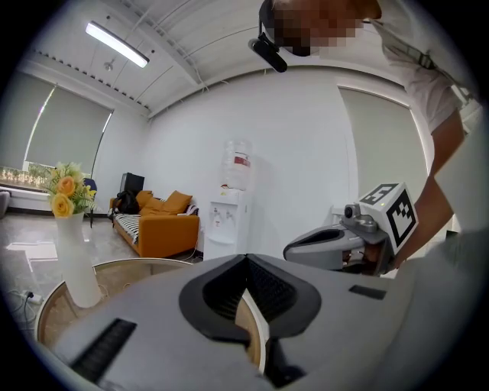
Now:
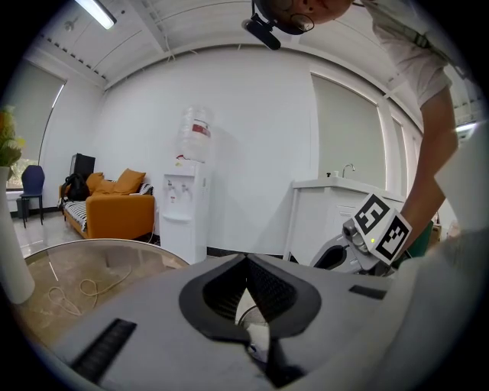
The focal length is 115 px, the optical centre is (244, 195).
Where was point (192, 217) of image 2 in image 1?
[235, 240]
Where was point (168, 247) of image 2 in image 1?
hidden
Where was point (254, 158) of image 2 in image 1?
[292, 183]
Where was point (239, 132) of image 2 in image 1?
[276, 159]
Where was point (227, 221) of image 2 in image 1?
[265, 243]
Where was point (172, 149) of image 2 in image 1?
[216, 177]
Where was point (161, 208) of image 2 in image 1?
[206, 229]
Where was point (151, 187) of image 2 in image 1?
[197, 208]
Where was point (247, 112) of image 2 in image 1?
[282, 138]
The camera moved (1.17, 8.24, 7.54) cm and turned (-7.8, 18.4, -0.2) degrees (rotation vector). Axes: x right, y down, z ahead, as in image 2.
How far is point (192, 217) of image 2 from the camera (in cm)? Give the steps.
Same point in image 1: (235, 240)
Lens distortion: small
With the camera's turn undone = (235, 240) rotated by (7.8, -18.4, 0.2) degrees = (197, 225)
Disparity in y = 225 − 217 = 8 px, too small to triangulate
Depth by eye ≈ 73.6 cm
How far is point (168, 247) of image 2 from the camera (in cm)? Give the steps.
Same point in image 1: hidden, so can't triangulate
Depth by eye ≈ 74.7 cm
